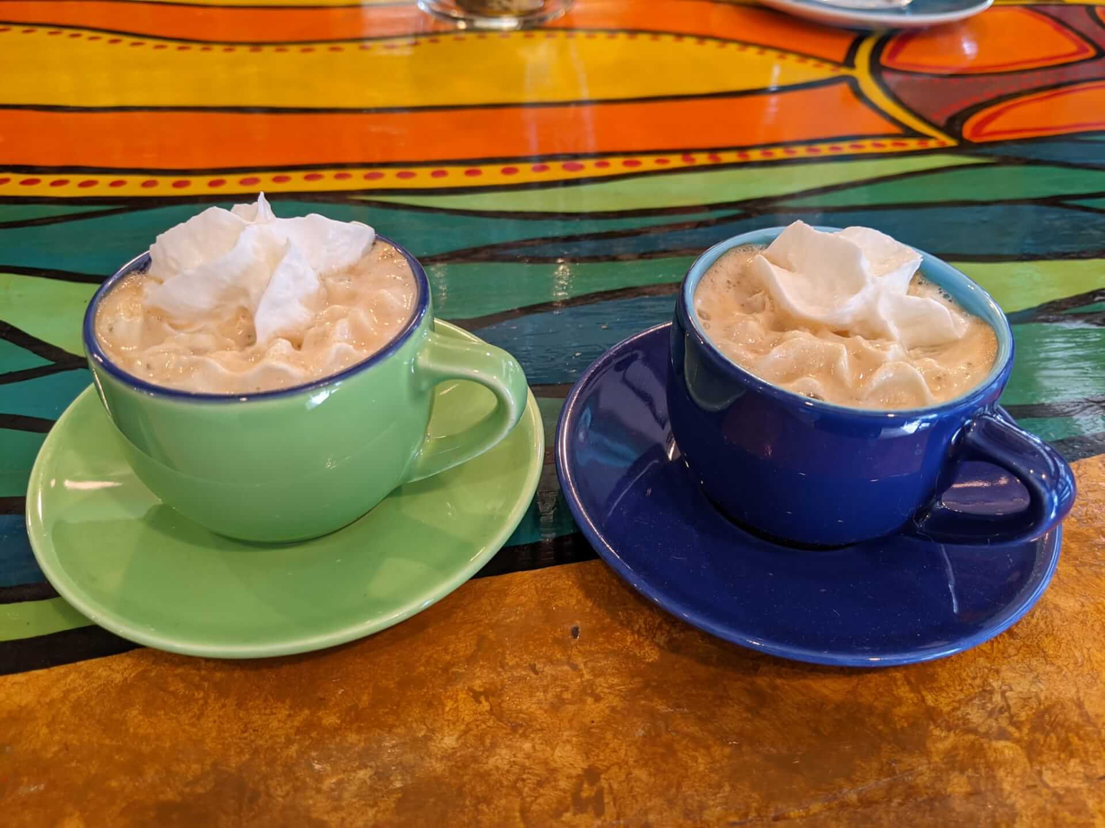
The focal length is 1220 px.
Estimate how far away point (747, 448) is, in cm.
35.3
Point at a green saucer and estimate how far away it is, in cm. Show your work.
Pixel: (270, 582)
Endpoints: (35, 555), (522, 516)
Apparent size = √((522 − 35)² + (555 − 516)²) = 489 px
Actual size ≈ 14.8 cm
Distance from the camera = focal length × actual size / apparent size = 1220 × 14.8 / 489 = 36.9 cm
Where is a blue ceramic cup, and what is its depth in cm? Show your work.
Pixel: (853, 446)
Endpoints: (667, 403), (1072, 486)
Apparent size = √((1072 − 667)² + (486 − 403)²) = 413 px
Actual size ≈ 11.8 cm
Distance from the camera = focal length × actual size / apparent size = 1220 × 11.8 / 413 = 34.9 cm
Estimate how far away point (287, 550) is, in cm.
37.4
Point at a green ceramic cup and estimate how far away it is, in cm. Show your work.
Pixel: (303, 430)
Endpoints: (124, 451), (525, 404)
Apparent size = √((525 − 124)² + (451 − 404)²) = 404 px
Actual size ≈ 11.5 cm
Distance from the camera = focal length × actual size / apparent size = 1220 × 11.5 / 404 = 34.7 cm
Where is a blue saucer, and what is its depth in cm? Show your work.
Pixel: (764, 572)
Endpoints: (556, 457), (1002, 629)
Apparent size = √((1002 − 556)² + (629 − 457)²) = 478 px
Actual size ≈ 14.6 cm
Distance from the camera = focal length × actual size / apparent size = 1220 × 14.6 / 478 = 37.3 cm
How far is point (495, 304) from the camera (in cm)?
49.3
